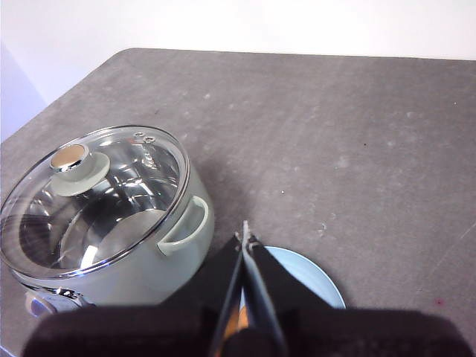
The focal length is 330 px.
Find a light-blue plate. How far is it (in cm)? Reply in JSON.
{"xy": [300, 267], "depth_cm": 41.8}
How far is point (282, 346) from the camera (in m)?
0.071
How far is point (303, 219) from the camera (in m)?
0.484
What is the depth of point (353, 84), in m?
0.681
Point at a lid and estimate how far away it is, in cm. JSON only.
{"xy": [90, 201], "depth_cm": 50.2}
